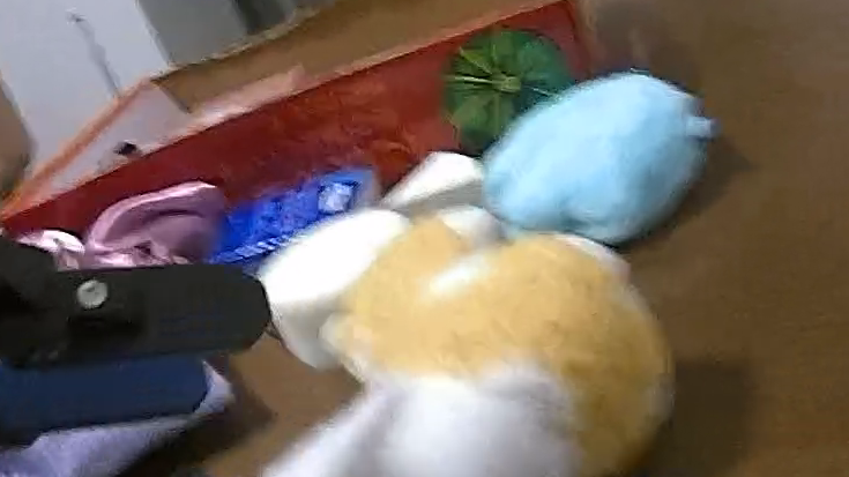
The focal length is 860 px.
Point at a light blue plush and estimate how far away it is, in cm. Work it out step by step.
Location: (597, 163)
Edges: (499, 217), (701, 112)
Span in pixels = sqrt((701 - 499)**2 + (217 - 112)**2) = 228 px
Real span ~ 8.4 cm
Depth = focal length * real span / span in pixels = 860 * 8.4 / 228 = 31.7 cm
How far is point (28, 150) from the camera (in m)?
0.863
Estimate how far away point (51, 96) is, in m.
3.003
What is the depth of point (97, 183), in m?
0.411
